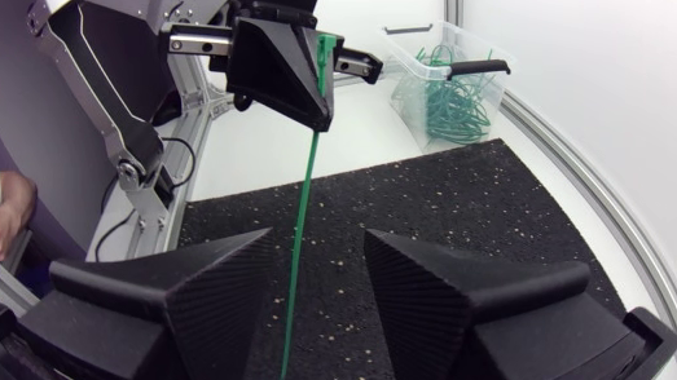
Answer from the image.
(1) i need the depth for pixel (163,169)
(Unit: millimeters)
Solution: 426 mm
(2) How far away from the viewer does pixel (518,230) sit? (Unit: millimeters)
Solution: 355 mm
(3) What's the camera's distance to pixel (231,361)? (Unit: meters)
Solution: 0.08 m
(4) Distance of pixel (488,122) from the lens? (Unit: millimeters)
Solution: 472 mm
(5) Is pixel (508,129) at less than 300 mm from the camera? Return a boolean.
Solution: false
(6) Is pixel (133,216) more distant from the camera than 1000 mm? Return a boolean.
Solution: false
